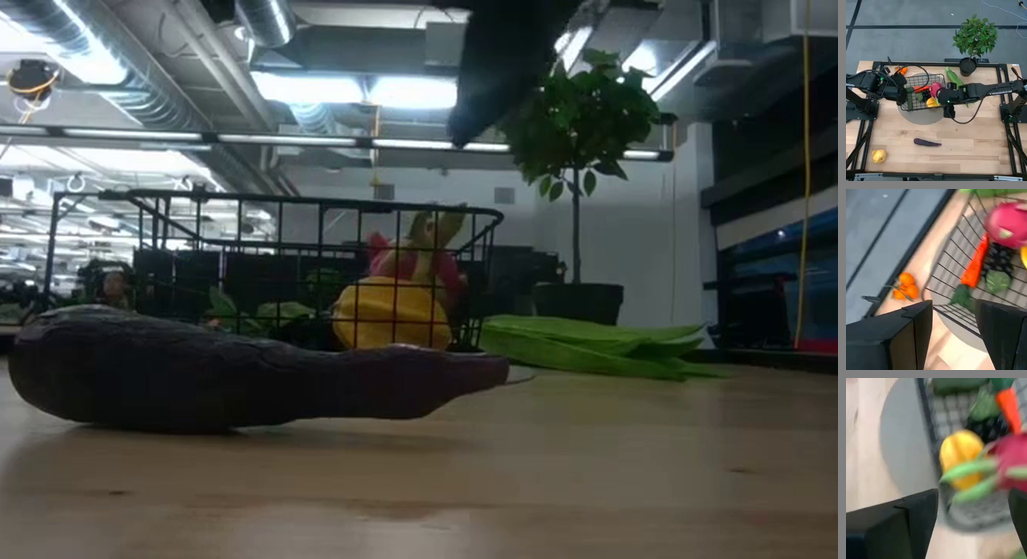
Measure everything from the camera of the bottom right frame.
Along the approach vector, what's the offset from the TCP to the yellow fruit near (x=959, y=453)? 4.8 inches
